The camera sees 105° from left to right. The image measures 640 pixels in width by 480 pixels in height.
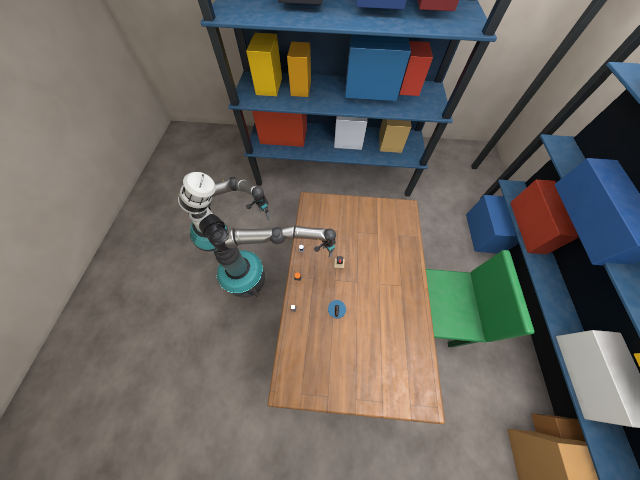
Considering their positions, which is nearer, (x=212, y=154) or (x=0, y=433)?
(x=0, y=433)

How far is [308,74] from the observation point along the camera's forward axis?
6.453 feet

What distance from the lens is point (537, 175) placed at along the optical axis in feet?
7.158

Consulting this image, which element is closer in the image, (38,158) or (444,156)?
(38,158)

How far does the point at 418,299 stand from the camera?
153.2 cm

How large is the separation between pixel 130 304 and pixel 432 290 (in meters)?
2.549

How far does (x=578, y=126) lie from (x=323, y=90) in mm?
2233

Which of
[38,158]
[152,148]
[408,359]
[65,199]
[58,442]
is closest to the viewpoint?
[408,359]

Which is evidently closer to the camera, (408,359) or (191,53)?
(408,359)

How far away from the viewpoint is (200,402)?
1.870m

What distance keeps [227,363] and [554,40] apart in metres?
4.069

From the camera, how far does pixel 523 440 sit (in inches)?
65.33

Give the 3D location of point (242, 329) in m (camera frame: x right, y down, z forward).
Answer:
(-0.661, 0.764, 2.121)

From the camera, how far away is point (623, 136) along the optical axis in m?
1.552

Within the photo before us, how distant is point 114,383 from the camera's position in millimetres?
1923

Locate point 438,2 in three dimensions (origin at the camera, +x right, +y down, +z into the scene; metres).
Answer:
(0.714, -1.431, 1.498)

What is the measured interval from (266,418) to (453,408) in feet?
4.585

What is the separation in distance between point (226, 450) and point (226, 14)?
9.546 ft

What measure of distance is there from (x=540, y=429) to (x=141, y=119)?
468.6cm

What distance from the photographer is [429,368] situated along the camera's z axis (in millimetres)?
1351

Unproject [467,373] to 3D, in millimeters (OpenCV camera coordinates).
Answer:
(1175, 1063, 1979)

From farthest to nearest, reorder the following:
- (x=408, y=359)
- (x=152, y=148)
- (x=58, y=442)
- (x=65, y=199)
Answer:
1. (x=152, y=148)
2. (x=65, y=199)
3. (x=58, y=442)
4. (x=408, y=359)

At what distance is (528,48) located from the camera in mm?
2362
